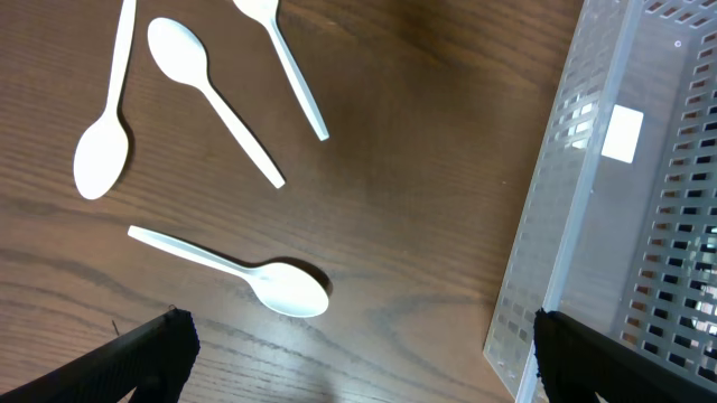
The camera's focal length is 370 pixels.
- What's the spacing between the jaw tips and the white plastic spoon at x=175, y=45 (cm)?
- 29 cm
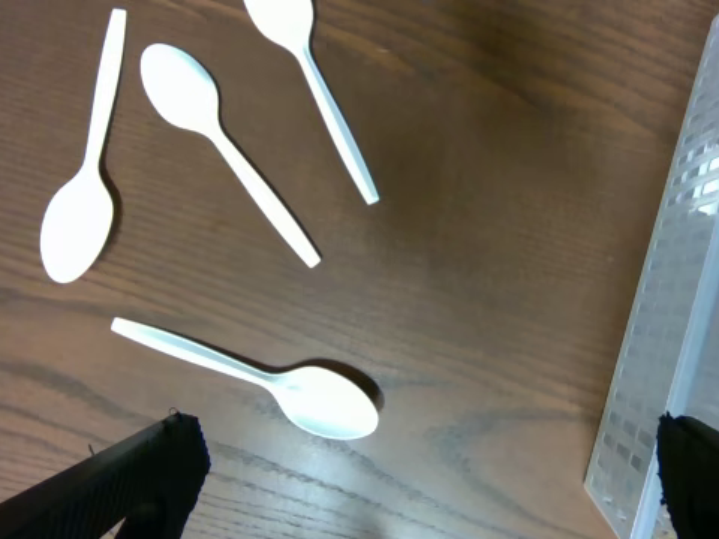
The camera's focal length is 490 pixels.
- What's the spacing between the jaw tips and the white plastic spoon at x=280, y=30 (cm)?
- 28 cm
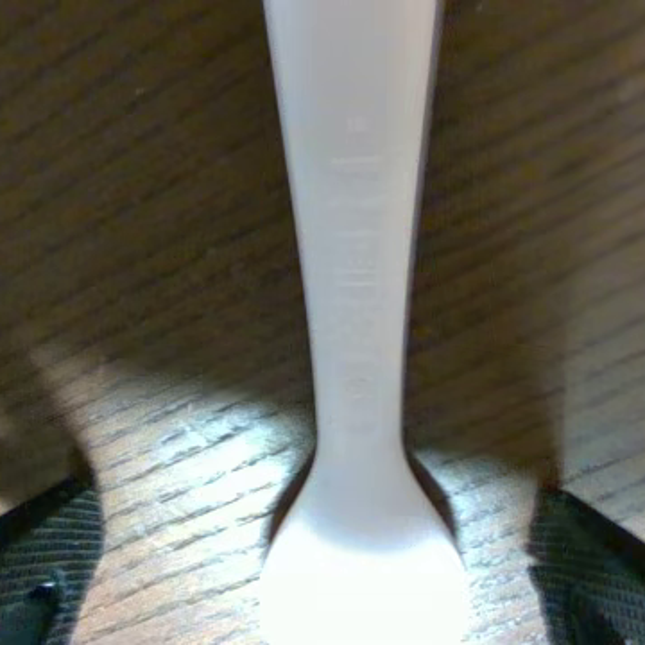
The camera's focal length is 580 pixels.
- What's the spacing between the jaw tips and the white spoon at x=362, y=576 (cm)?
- 1 cm
